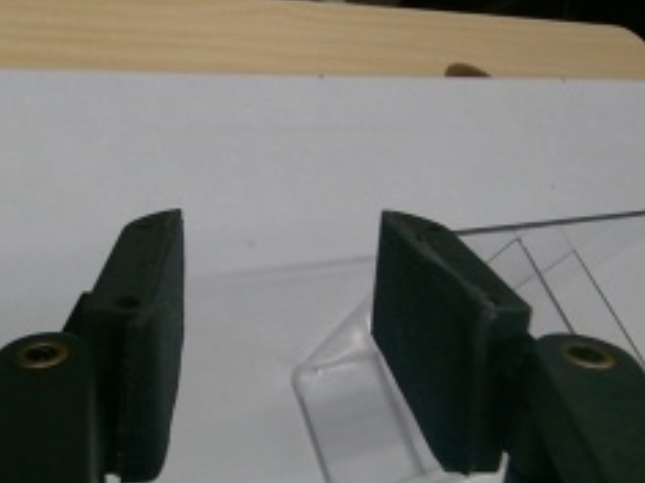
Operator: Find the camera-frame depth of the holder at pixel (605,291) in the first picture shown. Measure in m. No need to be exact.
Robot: 0.24
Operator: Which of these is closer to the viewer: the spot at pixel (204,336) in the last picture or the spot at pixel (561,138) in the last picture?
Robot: spot at pixel (204,336) in the last picture
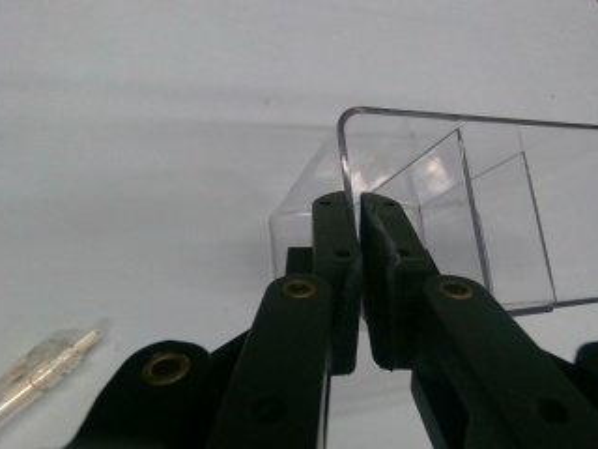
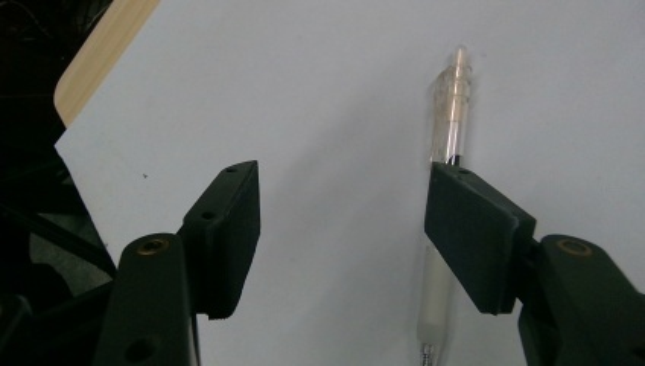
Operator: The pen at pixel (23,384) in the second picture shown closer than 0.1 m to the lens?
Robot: no
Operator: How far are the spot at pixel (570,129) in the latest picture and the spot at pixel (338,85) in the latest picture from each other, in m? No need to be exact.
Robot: 0.11
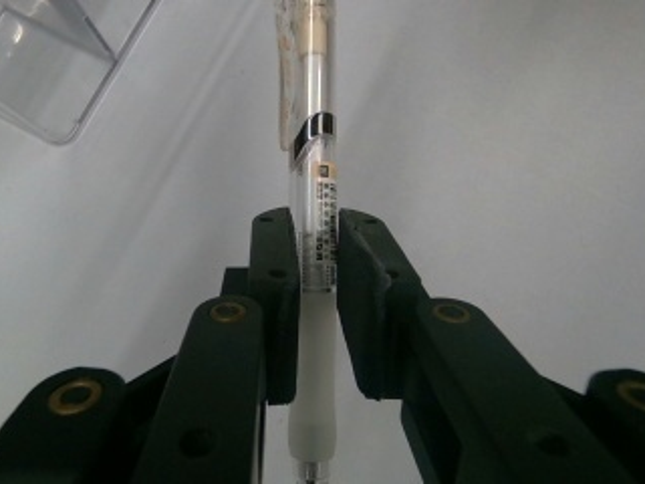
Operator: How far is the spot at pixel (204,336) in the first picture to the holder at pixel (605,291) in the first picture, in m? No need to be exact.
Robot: 0.15
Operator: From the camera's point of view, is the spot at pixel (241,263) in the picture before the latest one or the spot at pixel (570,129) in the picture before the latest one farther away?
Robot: spot at pixel (570,129) in the picture before the latest one
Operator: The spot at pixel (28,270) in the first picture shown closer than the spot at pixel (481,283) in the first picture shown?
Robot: no
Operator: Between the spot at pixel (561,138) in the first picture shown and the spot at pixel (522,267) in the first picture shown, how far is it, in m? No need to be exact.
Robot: 0.24
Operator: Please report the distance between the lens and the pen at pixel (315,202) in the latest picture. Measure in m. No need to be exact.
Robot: 0.10
